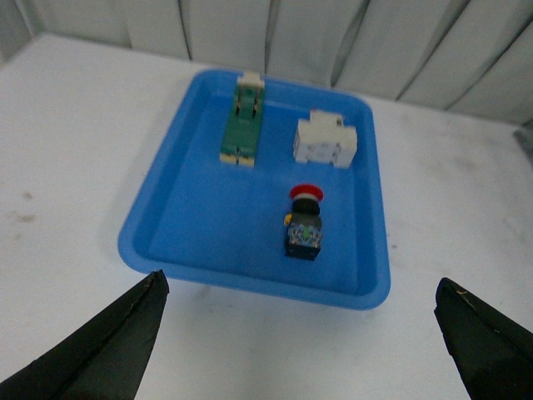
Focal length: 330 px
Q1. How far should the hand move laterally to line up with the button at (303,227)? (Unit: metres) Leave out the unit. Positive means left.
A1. -0.030

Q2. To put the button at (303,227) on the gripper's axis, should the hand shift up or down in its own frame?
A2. down

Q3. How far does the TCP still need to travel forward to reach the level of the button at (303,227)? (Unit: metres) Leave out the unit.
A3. 0.208

